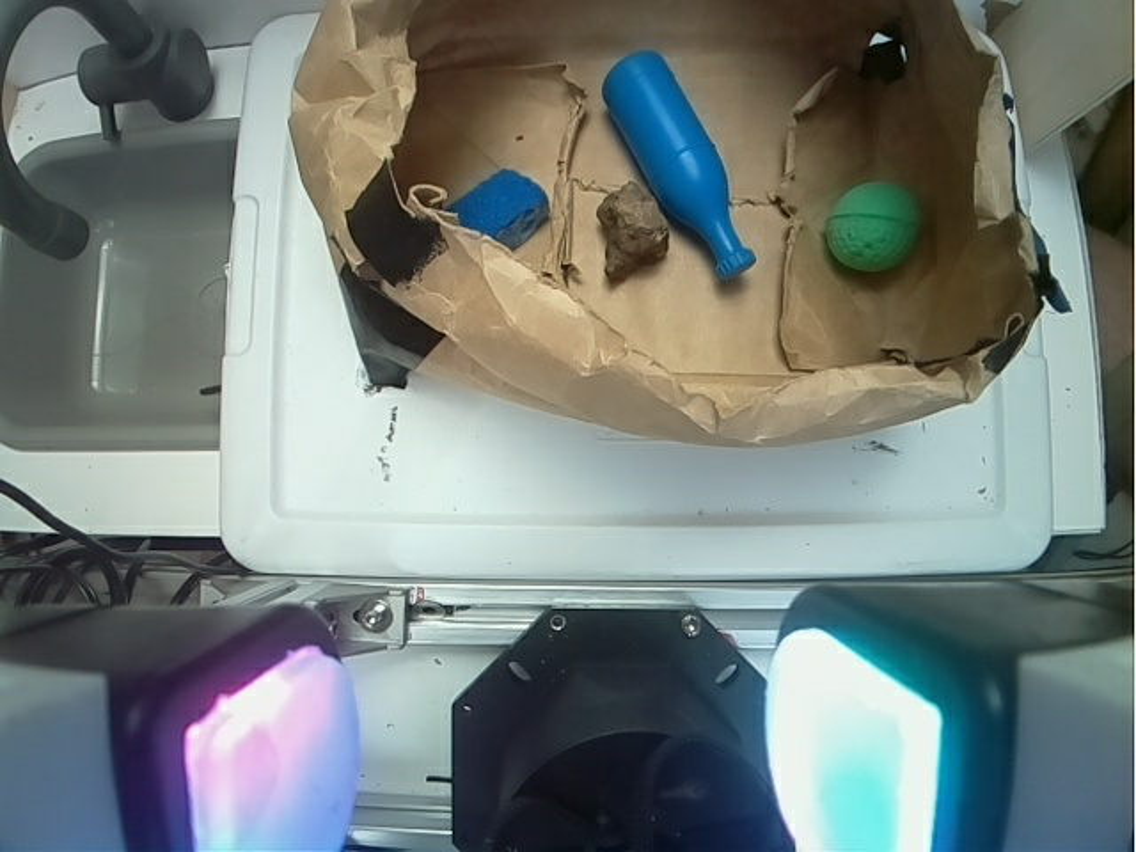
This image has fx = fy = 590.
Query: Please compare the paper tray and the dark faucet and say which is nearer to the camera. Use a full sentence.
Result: Of the dark faucet and the paper tray, the one nearer the lens is the paper tray.
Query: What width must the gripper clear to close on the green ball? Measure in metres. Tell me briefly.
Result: The green ball is approximately 0.040 meters in width.
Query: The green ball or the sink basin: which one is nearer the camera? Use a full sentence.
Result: Depth-wise, of the green ball and the sink basin, the nearer is the green ball.
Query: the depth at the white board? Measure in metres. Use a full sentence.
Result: Looking through the camera, the white board is about 0.276 meters away.
